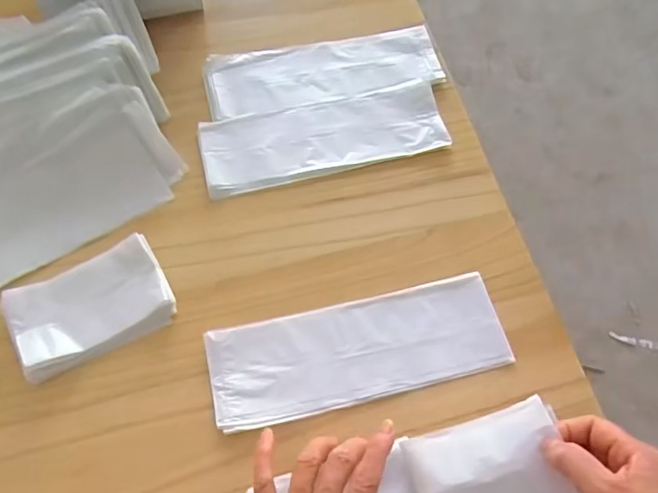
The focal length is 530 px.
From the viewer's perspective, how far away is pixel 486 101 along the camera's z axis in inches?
44.69

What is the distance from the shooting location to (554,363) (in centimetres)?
44.9

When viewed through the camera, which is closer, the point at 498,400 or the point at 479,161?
the point at 498,400

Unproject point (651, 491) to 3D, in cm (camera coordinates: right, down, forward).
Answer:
(18.2, 13.9, 30.6)

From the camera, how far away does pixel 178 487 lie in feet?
1.379

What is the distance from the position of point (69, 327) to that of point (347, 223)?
0.261 meters

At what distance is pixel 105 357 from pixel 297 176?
0.784 feet

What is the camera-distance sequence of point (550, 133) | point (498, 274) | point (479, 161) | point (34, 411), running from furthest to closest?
point (550, 133), point (479, 161), point (498, 274), point (34, 411)

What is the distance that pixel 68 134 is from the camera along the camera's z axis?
48.5 cm

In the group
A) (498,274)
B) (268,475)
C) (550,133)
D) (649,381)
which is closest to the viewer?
(268,475)

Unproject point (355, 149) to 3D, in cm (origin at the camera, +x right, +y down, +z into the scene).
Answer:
(2.7, -9.7, 53.5)

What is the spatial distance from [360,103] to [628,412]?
2.364 ft

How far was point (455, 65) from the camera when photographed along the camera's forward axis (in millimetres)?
1204

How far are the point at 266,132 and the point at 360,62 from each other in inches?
5.37

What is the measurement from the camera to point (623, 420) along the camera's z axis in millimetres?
899

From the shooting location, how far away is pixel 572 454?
13.02 inches

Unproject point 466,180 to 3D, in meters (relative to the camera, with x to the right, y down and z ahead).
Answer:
(0.135, -0.065, 0.526)

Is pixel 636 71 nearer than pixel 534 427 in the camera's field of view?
No

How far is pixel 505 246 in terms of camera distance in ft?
1.623

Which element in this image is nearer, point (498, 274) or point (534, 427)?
point (534, 427)

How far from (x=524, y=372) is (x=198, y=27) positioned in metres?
0.497

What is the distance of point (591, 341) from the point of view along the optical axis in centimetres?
94.6

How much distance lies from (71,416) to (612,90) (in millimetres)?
1289
